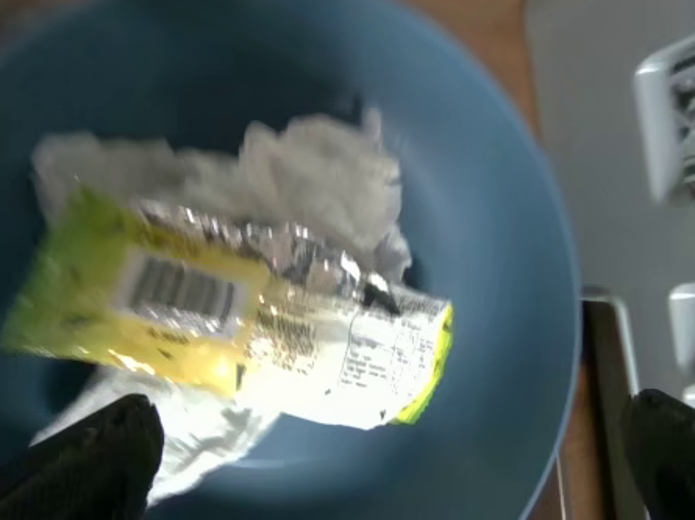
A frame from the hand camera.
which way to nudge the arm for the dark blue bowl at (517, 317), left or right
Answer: right
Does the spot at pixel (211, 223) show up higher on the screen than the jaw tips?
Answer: yep
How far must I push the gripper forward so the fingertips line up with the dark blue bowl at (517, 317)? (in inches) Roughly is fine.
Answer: 4 in
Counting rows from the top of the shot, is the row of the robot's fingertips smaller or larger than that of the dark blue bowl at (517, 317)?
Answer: larger
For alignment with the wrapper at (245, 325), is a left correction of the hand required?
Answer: yep
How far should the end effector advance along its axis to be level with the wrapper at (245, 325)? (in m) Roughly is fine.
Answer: 0.04 m
